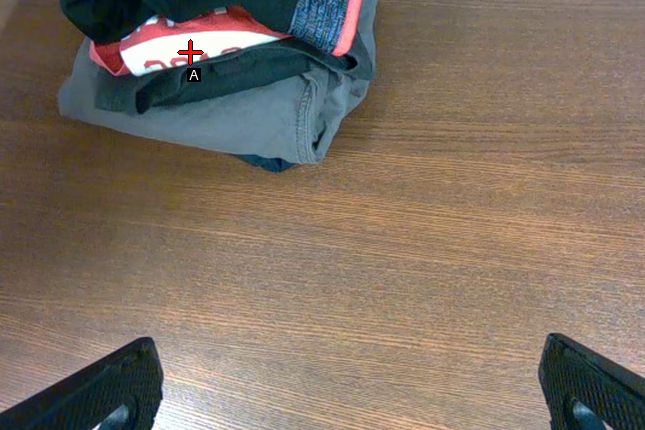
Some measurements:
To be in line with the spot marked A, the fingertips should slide 12.6 cm to the left.
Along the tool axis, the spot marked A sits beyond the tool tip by 25.2 cm.
